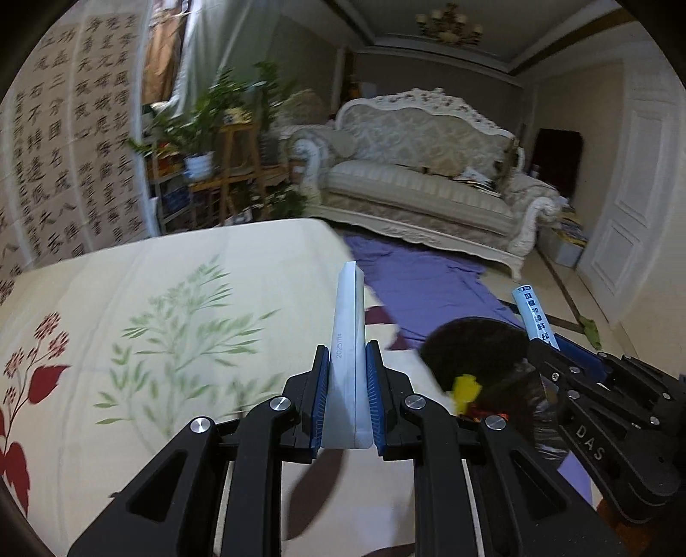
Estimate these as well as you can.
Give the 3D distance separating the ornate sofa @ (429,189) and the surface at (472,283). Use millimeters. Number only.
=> 632
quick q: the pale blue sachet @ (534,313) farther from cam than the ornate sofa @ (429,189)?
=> No.
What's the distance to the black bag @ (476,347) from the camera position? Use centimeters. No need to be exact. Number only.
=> 40
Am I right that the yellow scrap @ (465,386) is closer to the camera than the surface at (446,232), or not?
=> Yes.
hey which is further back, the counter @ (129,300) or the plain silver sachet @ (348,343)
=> counter
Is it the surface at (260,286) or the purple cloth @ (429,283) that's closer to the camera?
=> surface at (260,286)
